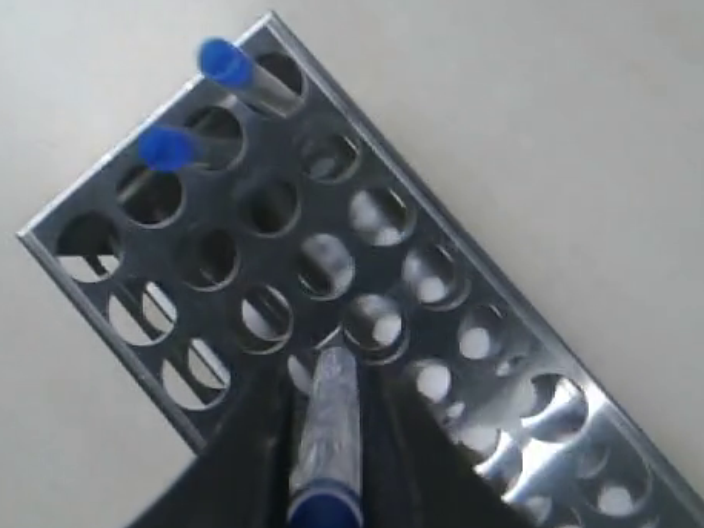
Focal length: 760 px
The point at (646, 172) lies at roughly 322 millimeters from the camera.
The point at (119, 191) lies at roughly 238 millimeters from the camera.
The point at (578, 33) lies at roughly 323 millimeters from the camera.
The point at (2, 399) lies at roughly 322 millimeters from the camera.
